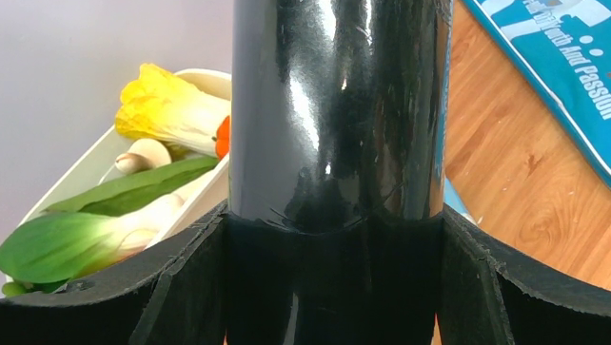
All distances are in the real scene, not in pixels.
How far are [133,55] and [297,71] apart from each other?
2.005 ft

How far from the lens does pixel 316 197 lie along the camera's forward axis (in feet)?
0.327

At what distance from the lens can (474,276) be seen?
99mm

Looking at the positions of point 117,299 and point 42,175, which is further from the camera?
point 42,175

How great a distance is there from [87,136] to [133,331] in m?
0.642

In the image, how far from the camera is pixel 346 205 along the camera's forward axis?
0.099m

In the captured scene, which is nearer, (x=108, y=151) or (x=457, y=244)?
(x=457, y=244)

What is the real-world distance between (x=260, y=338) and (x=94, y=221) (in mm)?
437

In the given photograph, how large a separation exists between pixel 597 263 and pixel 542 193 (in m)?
0.073

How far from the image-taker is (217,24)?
0.683 m

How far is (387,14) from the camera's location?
9.3 centimetres

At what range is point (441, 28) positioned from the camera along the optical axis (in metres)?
0.101

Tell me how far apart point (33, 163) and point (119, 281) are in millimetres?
642

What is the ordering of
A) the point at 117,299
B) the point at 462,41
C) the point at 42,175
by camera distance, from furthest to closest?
the point at 42,175
the point at 462,41
the point at 117,299

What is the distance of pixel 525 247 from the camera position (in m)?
0.327

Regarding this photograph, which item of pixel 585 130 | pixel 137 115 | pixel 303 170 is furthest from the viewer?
pixel 137 115

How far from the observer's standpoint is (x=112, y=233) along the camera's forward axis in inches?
18.43

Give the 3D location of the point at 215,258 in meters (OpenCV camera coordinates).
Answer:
(-0.025, 0.024, 0.120)

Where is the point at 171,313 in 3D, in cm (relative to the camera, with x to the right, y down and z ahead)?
(-2.8, 3.0, 9.0)

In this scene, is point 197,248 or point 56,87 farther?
point 56,87

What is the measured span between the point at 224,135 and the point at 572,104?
0.367 meters

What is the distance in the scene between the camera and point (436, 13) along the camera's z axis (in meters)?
0.099

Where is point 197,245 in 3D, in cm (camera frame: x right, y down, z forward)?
(-2.7, 1.8, 10.5)
